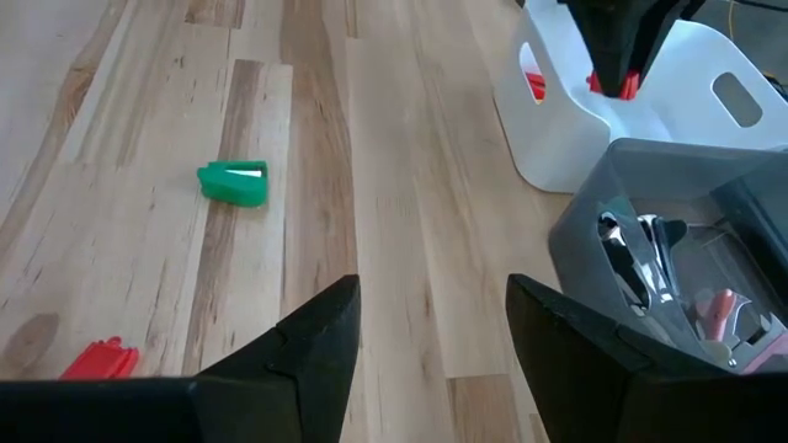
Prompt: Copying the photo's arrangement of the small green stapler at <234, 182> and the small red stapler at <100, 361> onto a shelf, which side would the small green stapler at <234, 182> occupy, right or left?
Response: right

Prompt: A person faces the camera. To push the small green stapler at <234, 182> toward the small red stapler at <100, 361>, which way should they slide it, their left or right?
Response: right

